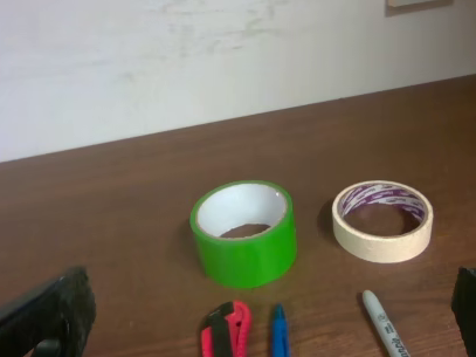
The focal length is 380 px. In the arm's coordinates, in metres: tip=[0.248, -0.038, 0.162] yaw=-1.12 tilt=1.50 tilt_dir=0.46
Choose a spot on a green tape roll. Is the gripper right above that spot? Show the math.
Green tape roll: at (245, 262)
Where the gripper would land: below the picture
Gap right in the picture ≈ -0.044 m
Gap up in the picture ≈ 0.157 m
Picture right, in the arm's axes = (cos(yaw), sin(yaw)) = (cos(-1.12), sin(-1.12)) = (0.436, -0.900)
Picture up, in the arm's axes = (-sin(yaw), cos(yaw)) = (0.900, 0.436)
Move = gap right · picture right + gap up · picture up = -0.044 · (0.436, -0.900) + 0.157 · (0.900, 0.436) = (0.122, 0.108) m
Goal = tip + move = (0.248, -0.038) + (0.122, 0.108) = (0.370, 0.070) m
Distance to move = √(0.122² + 0.108²) = 0.163 m
Lined up (within 0.02 m)? 0.163 ≥ 0.02, so no
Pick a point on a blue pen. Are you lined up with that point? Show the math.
Blue pen: at (281, 341)
Where the gripper would land: below the picture
Gap right in the picture ≈ -0.016 m
Gap up in the picture ≈ 0.100 m
Picture right, in the arm's axes = (cos(yaw), sin(yaw)) = (cos(-1.12), sin(-1.12)) = (0.436, -0.900)
Picture up, in the arm's axes = (-sin(yaw), cos(yaw)) = (0.900, 0.436)
Move = gap right · picture right + gap up · picture up = -0.016 · (0.436, -0.900) + 0.100 · (0.900, 0.436) = (0.083, 0.058) m
Goal = tip + move = (0.248, -0.038) + (0.083, 0.058) = (0.331, 0.020) m
Distance to move = √(0.083² + 0.058²) = 0.101 m
Lined up (within 0.02 m)? 0.101 ≥ 0.02, so no
